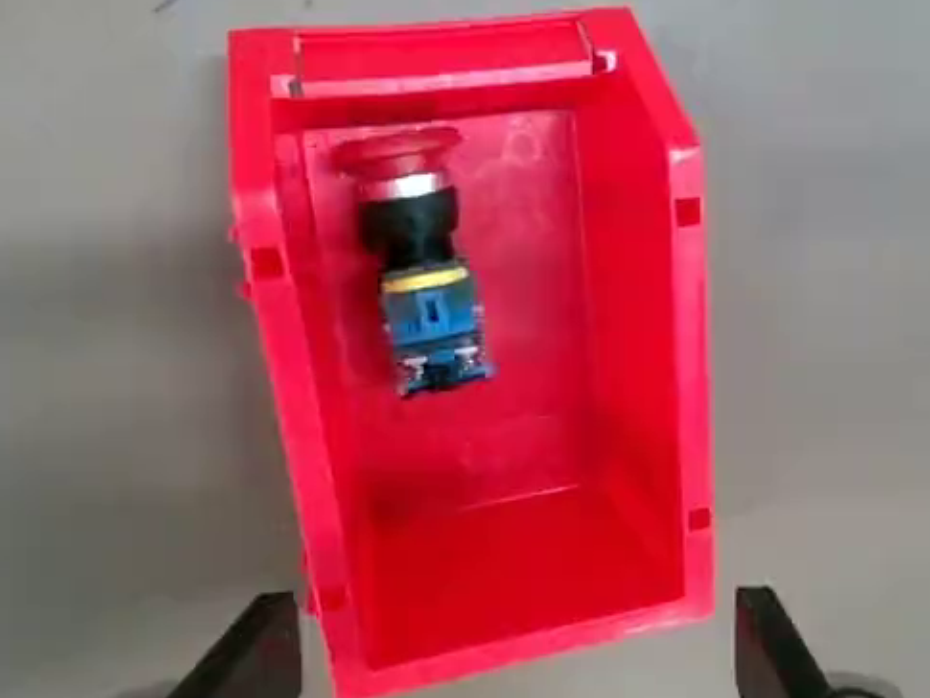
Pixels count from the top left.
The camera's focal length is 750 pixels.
### I need the actual distance from the red-capped bottle at column 418, row 280 to the red bin at column 647, row 349, not the on-screen one. In centimetres, please.
Straight line: 7.0 centimetres.

### Would the red bin make it through a 5 centimetres-wide passage?
No.

### I'm curious how long the red bin is. In centimetres, please.
18.1 centimetres end to end.

